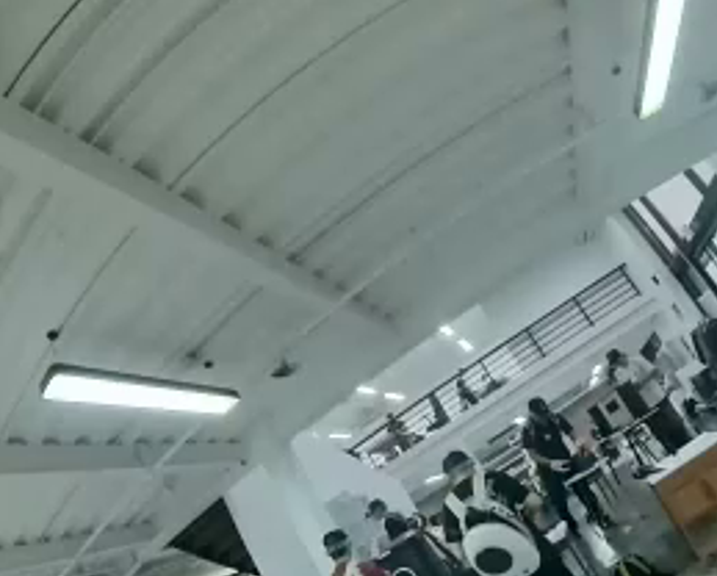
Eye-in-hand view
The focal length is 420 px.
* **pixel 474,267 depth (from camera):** 3.25 m
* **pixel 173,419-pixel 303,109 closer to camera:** Pixel 303,109
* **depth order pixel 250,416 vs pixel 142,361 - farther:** Pixel 250,416
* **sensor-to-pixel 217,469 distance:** 3.82 m
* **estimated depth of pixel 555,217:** 3.08 m
